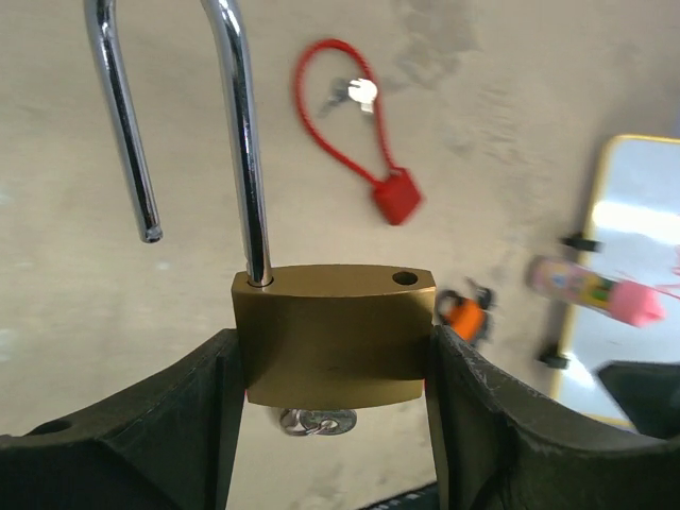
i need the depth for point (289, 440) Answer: 359 mm.
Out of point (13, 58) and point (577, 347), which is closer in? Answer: Point (13, 58).
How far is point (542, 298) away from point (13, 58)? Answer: 538 mm.
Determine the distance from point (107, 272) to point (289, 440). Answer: 194 mm.
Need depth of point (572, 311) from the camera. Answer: 543 mm.
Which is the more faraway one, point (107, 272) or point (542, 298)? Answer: Point (542, 298).
